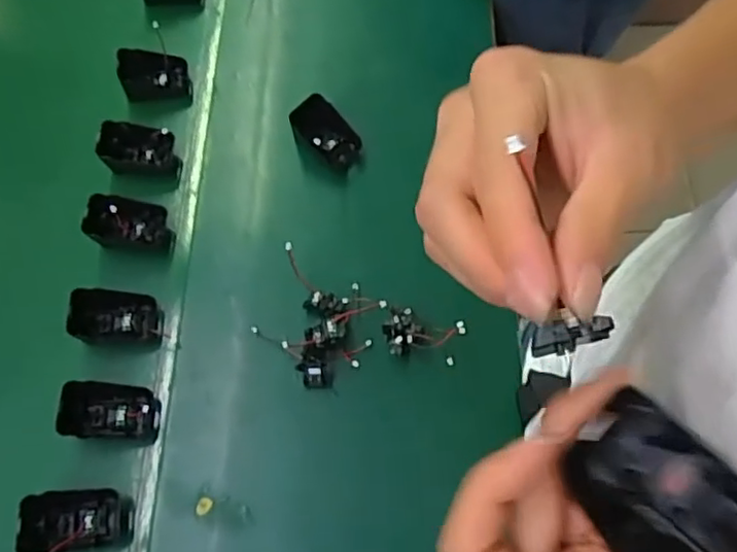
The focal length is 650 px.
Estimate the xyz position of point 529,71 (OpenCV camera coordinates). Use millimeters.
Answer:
(52, -66, 208)

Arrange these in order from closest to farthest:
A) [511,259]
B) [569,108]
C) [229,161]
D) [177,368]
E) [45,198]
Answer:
[511,259] → [569,108] → [177,368] → [229,161] → [45,198]

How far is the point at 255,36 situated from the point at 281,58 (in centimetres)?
4.1

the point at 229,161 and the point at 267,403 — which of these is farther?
the point at 229,161

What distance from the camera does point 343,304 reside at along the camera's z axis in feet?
1.843

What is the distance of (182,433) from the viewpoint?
530mm

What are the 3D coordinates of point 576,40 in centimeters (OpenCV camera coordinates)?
(23.0, -26.0, 71.3)

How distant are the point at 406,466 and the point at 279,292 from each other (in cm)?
18.6

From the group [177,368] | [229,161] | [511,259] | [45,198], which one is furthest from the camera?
[45,198]

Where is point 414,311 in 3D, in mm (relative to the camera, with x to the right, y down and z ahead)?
(39, 30, 554)

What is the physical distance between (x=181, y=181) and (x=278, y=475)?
0.302 metres

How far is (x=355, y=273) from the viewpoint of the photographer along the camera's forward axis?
1.890ft

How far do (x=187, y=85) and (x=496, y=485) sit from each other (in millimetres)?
597

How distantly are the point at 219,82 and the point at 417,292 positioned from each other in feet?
1.043

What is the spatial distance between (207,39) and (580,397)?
0.635m

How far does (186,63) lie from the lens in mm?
686

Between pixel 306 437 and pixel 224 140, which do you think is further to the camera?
pixel 224 140

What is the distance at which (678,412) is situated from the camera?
0.885 feet

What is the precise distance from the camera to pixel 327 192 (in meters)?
0.623

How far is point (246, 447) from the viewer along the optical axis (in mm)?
524

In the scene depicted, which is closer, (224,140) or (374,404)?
(374,404)

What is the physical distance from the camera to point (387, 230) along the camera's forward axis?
60.4 centimetres

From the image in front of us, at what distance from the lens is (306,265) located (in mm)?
577
